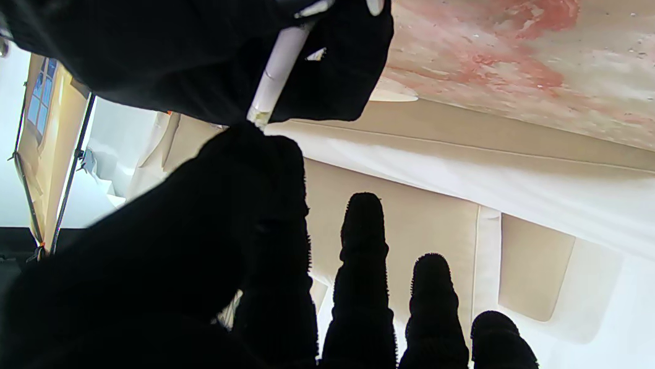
Input: Between the surface at (645, 301) and the surface at (562, 43), which is further from where the shot was taken?
Output: the surface at (645, 301)
Input: Between the surface at (595, 189) and the surface at (350, 171), which is further from where the shot was taken?
Output: the surface at (350, 171)
Input: Between the surface at (453, 244) and the surface at (175, 138), which is further from where the shot was taken?
Output: the surface at (175, 138)
Input: If I drew a straight line from the surface at (562, 43) to the surface at (645, 301), how long would it be?
Output: about 33.7 cm
Input: Estimate the distance that separates the surface at (453, 244) and the surface at (595, 189).
Output: about 19.5 cm
Input: What is the depth value of the surface at (511, 4)?
Output: about 20.5 cm
Input: Please give distance of the surface at (350, 171) from the surface at (511, 4).
Output: about 46.6 cm
